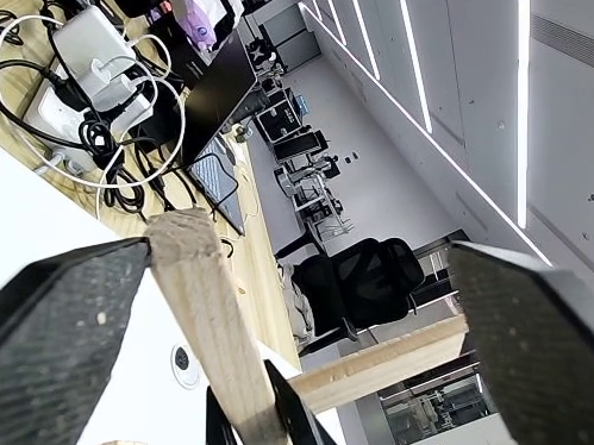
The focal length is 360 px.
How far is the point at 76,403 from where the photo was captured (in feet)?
0.208

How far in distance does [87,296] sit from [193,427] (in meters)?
0.407

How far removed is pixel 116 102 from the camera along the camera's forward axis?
1.544 feet

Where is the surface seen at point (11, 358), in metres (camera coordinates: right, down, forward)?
(-0.040, 0.019, 0.050)

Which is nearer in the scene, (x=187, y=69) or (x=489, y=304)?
(x=489, y=304)

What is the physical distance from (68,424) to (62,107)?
18.31 inches

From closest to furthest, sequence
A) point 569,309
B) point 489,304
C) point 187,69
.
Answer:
point 569,309, point 489,304, point 187,69

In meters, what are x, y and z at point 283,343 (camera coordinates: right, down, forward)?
(-0.031, 0.283, 0.825)

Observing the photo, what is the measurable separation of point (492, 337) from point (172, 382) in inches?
16.14

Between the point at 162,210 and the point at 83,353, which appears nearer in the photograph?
the point at 83,353

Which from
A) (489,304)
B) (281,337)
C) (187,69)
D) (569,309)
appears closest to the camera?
(569,309)

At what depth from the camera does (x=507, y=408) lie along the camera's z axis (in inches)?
2.75

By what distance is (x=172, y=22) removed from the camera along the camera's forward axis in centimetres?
100.0

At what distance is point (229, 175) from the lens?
104.6 cm

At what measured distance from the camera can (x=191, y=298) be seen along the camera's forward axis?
10.6 cm

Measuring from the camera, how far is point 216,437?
0.129m

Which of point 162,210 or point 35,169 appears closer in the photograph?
point 35,169

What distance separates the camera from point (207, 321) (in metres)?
0.111

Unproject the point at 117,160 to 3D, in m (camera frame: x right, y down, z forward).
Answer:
(-0.222, -0.076, 0.451)

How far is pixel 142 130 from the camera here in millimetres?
620

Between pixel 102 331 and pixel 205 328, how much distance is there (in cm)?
4.3

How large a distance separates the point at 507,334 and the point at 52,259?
0.088 m
